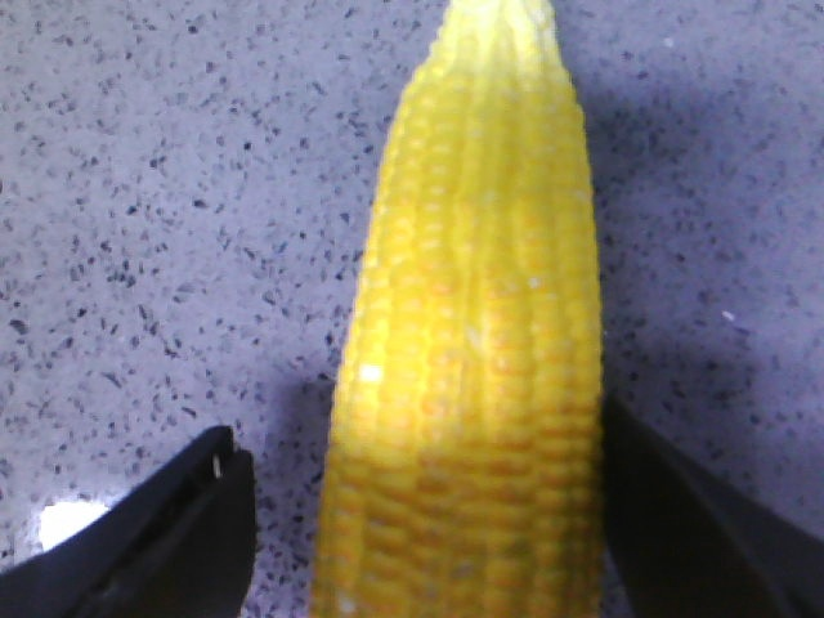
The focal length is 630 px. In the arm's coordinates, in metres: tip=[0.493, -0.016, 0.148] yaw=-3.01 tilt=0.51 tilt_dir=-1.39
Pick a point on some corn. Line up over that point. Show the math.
Corn: at (461, 496)
Going straight down, the gripper lands at: (424, 468)
Gap right in the picture ≈ 0.006 m
Gap up in the picture ≈ -0.002 m
Picture right, in the arm's axes = (cos(yaw), sin(yaw)) = (cos(-3.01), sin(-3.01)) = (-0.991, -0.131)
Picture up, in the arm's axes = (-sin(yaw), cos(yaw)) = (0.131, -0.991)
Move = gap right * picture right + gap up * picture up = 0.006 * (-0.991, -0.131) + (-0.002) * (0.131, -0.991) = (-0.006, 0.001) m
Goal = tip + move = (0.493, -0.016) + (-0.006, 0.001) = (0.487, -0.015) m
Length of the move = sqrt((-0.006)^2 + 0.001^2) = 0.006 m
Lined up already (within 0.02 m)? 0.006 < 0.02, so yes
